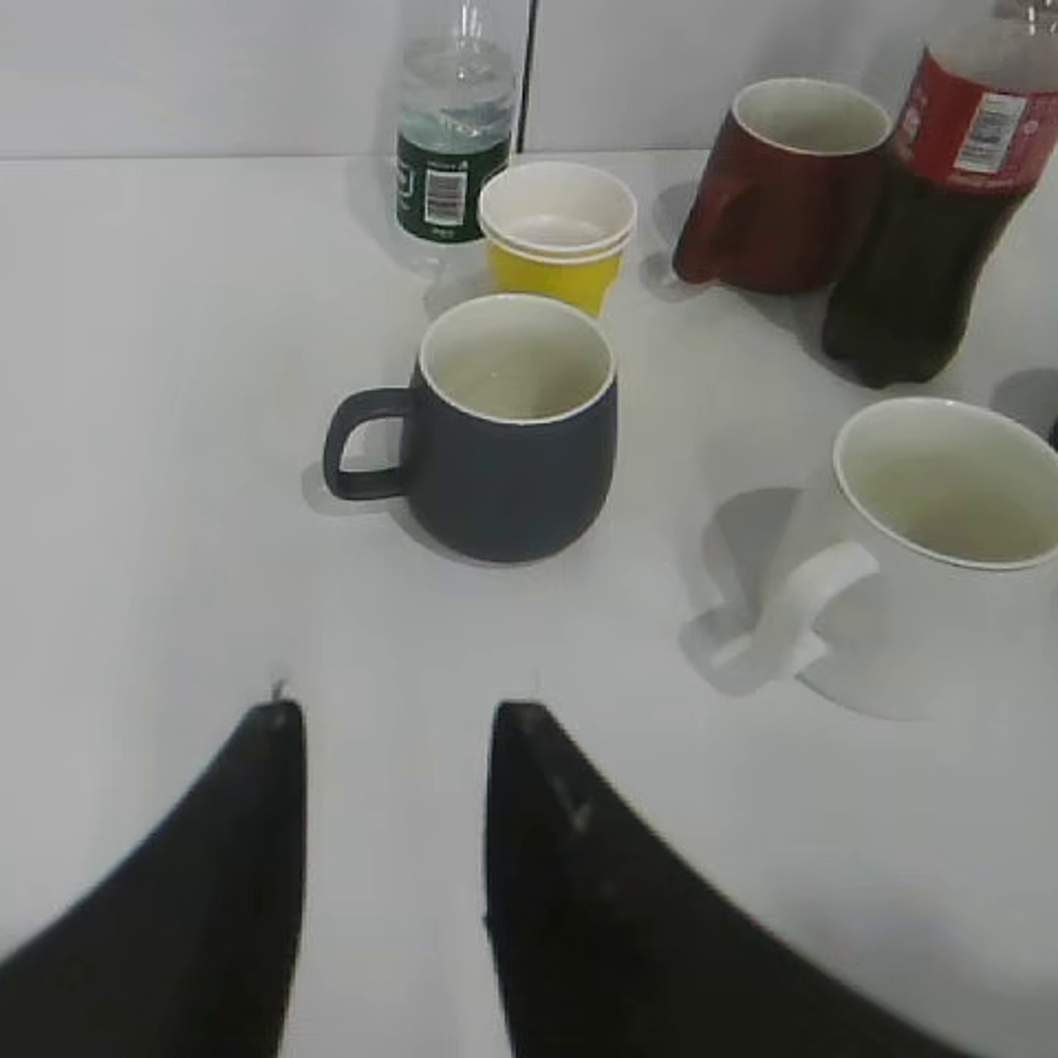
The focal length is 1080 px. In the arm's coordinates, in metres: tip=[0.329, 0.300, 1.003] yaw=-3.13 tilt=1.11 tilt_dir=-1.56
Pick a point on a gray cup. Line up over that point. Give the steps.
Gray cup: pixel (512, 430)
Spot straight below the gripper: below the image
Gap right in the image ≈ 0.050 m
Gap up in the image ≈ 0.224 m
Image right, in the arm's axes = (cos(yaw), sin(yaw)) = (cos(-3.13), sin(-3.13)) = (-1.000, -0.012)
Image up, in the arm's axes = (-sin(yaw), cos(yaw)) = (0.012, -1.000)
Move = gap right × image right + gap up × image up = 0.050 × (-1.000, -0.012) + 0.224 × (0.012, -1.000) = (-0.047, -0.225) m
New position = tip + move = (0.329, 0.300) + (-0.047, -0.225) = (0.282, 0.075) m
Distance to move = √((-0.047)² + (-0.225)²) = 0.230 m
Already lined up (within 0.02 m)? 0.230 ≥ 0.02, so no
